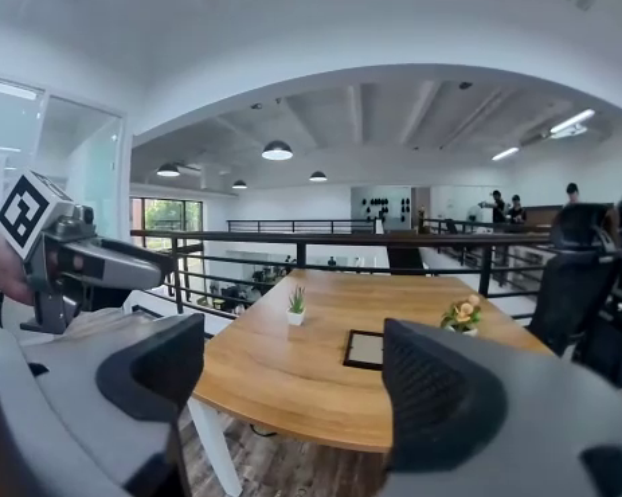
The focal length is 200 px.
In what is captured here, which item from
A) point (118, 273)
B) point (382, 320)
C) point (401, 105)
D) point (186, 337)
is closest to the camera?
point (186, 337)

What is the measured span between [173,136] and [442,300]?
5179 millimetres

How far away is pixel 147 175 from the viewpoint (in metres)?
3.831

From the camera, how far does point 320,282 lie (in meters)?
1.068

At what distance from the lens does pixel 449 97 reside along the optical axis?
2.927 meters

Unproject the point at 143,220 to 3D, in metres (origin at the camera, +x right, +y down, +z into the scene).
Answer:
(-4.738, -0.662, 4.586)

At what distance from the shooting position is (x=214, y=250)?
21.086 ft

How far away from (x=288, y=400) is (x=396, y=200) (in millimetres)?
7040

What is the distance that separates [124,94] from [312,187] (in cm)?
559.3

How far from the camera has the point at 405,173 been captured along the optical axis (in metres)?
5.674

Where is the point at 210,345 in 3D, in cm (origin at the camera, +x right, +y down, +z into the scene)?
(-27.3, 28.0, 50.7)

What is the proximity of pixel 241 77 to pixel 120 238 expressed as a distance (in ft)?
6.815

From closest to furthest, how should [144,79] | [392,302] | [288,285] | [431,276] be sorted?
[392,302] → [288,285] → [431,276] → [144,79]

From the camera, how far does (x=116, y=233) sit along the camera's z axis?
1.626 m

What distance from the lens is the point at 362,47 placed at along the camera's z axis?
102.7 centimetres

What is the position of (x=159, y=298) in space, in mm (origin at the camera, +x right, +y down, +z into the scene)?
(-1903, 700, 2167)

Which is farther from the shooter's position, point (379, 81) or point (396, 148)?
point (396, 148)

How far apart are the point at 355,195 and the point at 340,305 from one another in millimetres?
6337

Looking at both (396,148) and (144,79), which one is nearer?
(144,79)

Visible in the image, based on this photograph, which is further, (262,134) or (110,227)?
(262,134)

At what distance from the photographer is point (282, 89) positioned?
1286 mm

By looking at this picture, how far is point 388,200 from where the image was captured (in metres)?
6.547

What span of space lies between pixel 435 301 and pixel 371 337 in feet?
1.369
